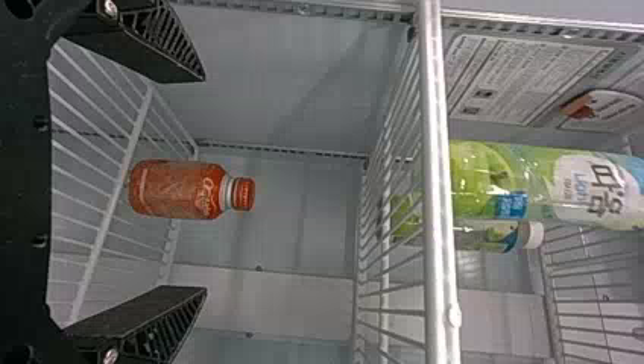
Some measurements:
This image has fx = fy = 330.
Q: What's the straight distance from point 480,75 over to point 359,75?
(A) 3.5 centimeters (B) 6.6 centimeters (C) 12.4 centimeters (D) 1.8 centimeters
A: (C) 12.4 centimeters
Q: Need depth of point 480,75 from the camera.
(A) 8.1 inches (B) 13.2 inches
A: (B) 13.2 inches
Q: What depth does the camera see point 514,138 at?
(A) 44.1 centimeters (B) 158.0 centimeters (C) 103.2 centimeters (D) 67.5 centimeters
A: (A) 44.1 centimeters
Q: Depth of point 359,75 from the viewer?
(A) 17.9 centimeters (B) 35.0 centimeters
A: (B) 35.0 centimeters
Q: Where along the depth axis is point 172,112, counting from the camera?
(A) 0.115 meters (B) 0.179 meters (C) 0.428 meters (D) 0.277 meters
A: (C) 0.428 meters
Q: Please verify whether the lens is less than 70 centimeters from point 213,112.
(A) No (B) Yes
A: (B) Yes
